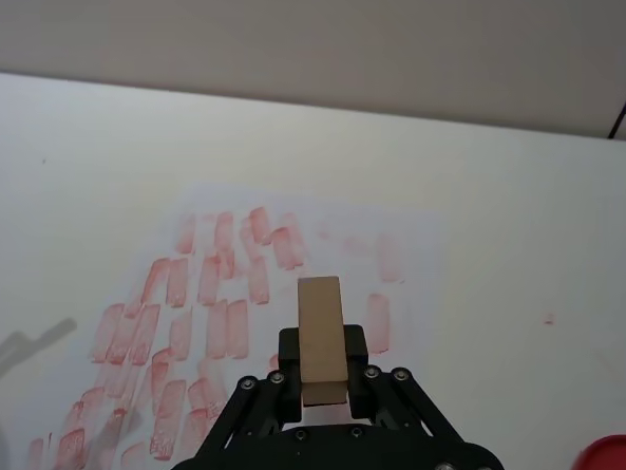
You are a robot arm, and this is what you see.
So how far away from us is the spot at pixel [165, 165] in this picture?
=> 36.1cm.
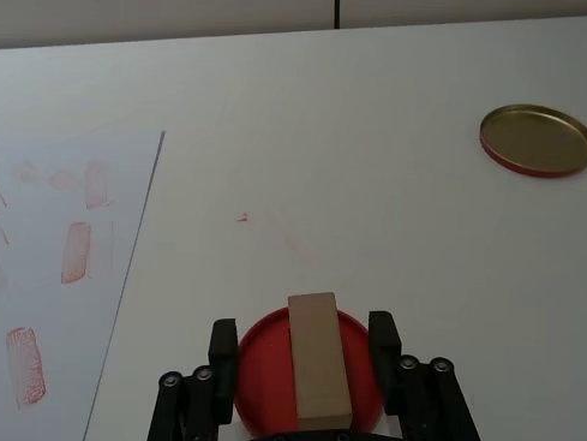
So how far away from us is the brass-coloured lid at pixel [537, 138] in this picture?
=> 28.5cm.
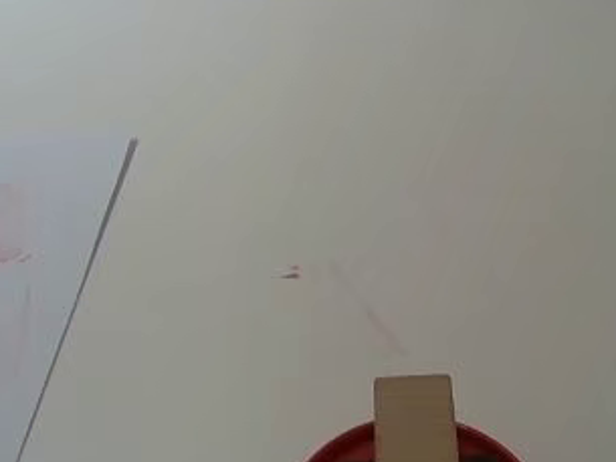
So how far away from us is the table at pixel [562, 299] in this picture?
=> 24.2cm.
